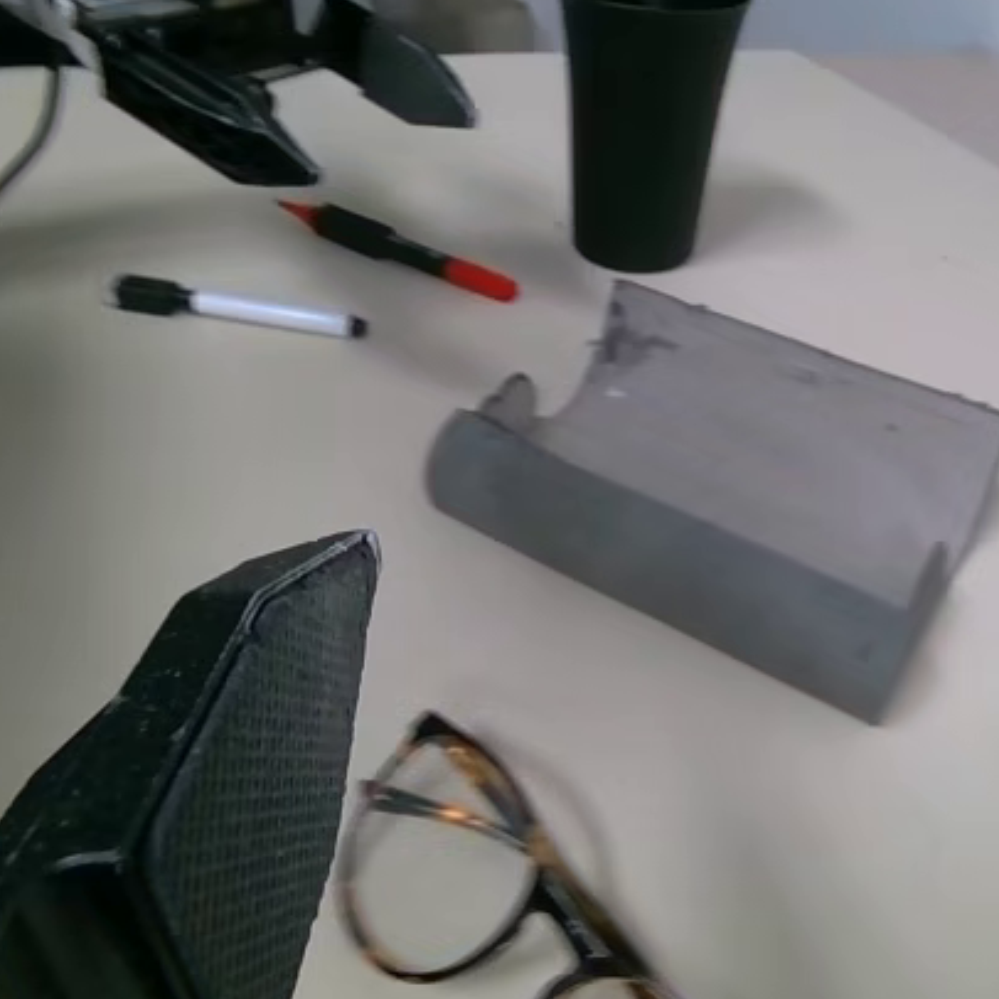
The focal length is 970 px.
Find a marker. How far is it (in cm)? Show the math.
Position in the image: (136, 294)
Endpoints: (112, 290), (367, 329)
Apparent span = √((367 - 112)² + (329 - 290)²) = 258 px
Real span ≈ 10.5 cm
Depth = focal length × real span / apparent span = 970 × 10.5 / 258 = 39.5 cm
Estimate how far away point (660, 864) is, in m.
0.219
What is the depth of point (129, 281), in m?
0.390
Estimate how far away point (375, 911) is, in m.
0.207
